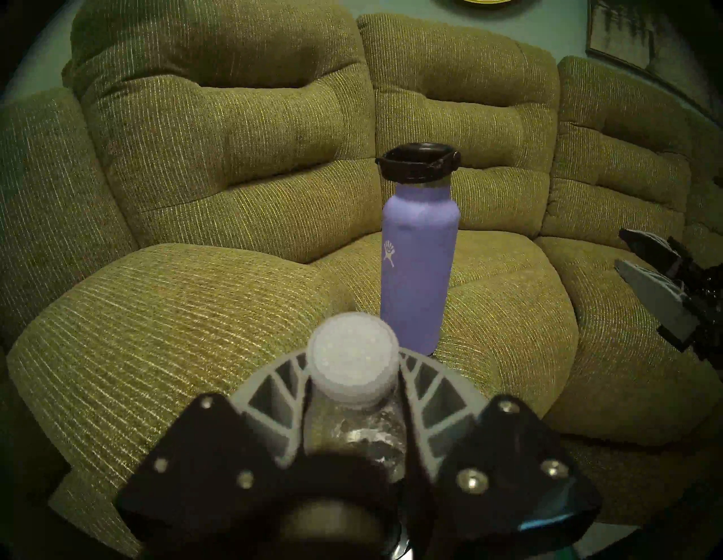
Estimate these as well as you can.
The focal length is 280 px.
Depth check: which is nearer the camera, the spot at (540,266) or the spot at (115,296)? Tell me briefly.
The spot at (115,296).
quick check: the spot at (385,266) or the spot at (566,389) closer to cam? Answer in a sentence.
The spot at (385,266) is nearer the lens.
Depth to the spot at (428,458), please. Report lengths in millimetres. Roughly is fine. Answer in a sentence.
It's 63 millimetres away.
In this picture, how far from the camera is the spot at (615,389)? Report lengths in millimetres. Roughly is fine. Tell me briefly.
Depth: 528 millimetres.
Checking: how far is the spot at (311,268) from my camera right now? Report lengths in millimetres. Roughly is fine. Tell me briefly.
345 millimetres, roughly.
